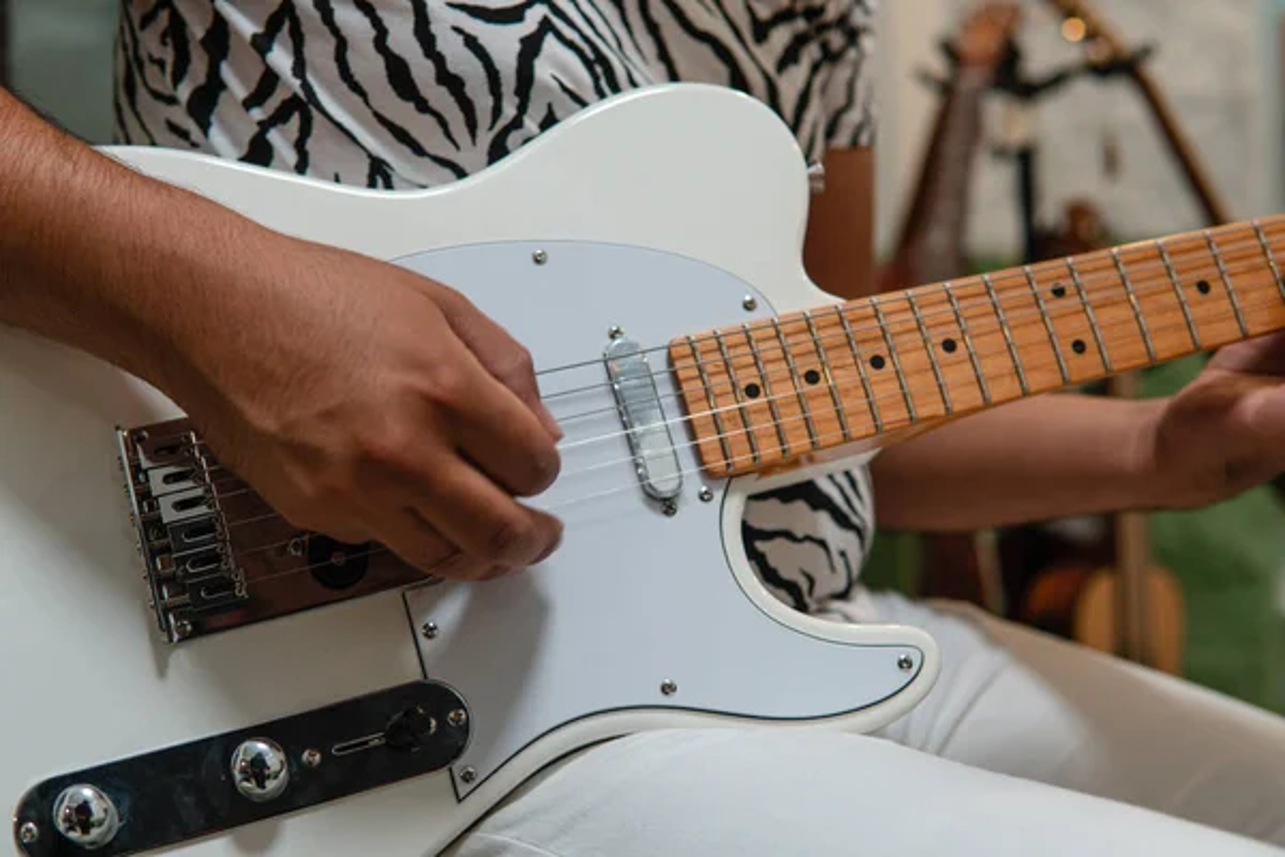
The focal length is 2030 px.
(1) Give an estimate of the overall length of the fret wire at (737, 395). [millimetres]
Solution: 51 mm.
(2) Whats the length of the chrome bridge
[millimetres]
Solution: 109 mm.
(3) How far is the guitar string at (902, 322) away from the fret wire at (737, 395) (millimetres)?
Solution: 74 mm.
